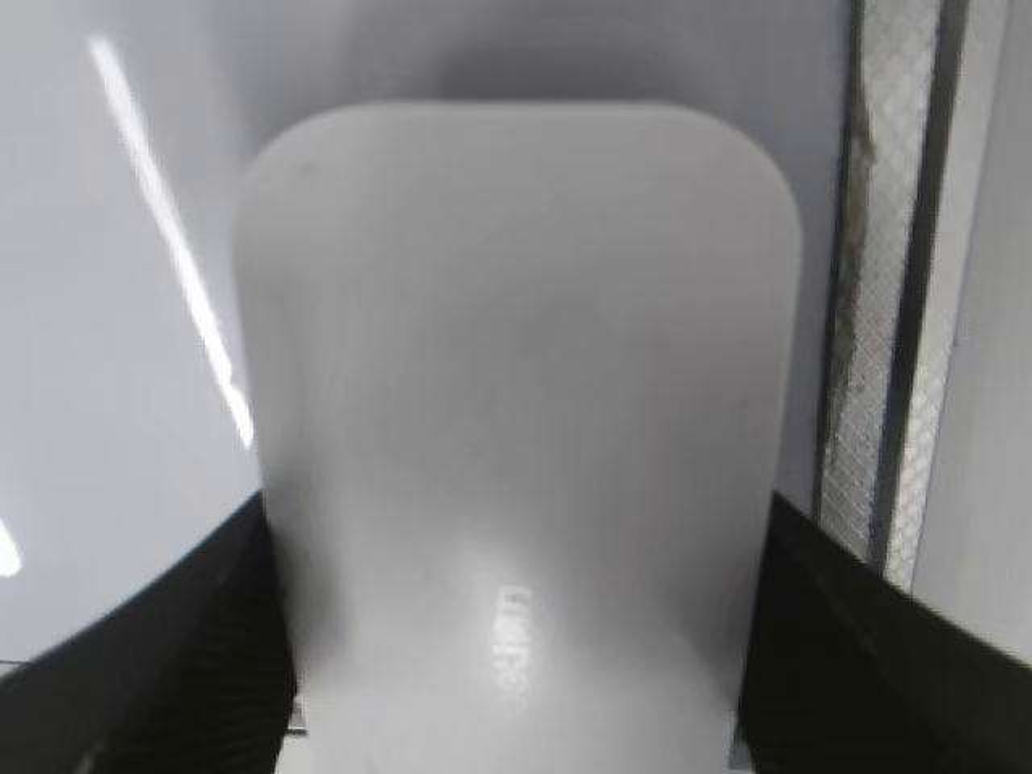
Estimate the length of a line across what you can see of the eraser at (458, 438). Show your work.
True size ≈ 6.0 cm
Endpoints: (257, 438), (779, 438)
Size in pixels = 779 − 257 = 522 px
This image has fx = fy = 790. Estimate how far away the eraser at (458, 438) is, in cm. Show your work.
Distance from the camera = focal length × true size ÷ size in pixels = 790 × 6.0 ÷ 522 = 9.1 cm
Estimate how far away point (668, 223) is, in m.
0.080
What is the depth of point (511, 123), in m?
0.076
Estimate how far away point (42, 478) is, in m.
0.170
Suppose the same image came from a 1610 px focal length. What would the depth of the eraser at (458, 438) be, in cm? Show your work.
Distance from the camera = focal length × true size ÷ size in pixels = 1610 × 6.0 ÷ 522 = 18.5 cm
